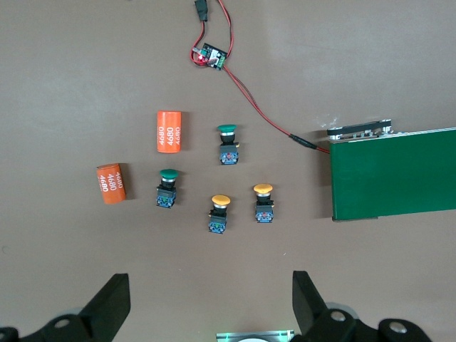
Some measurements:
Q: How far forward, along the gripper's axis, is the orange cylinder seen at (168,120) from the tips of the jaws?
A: Roughly 38.3 cm ahead of the tips.
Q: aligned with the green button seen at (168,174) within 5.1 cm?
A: No
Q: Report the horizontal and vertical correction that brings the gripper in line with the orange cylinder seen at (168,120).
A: 11.0 cm to the left and 13.3 cm up, roughly.
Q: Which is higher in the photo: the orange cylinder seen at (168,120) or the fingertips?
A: In the photo, the orange cylinder seen at (168,120) appears higher than the fingertips.
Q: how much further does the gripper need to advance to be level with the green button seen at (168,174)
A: It's 41.4 cm.
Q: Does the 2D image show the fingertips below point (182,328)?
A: No.
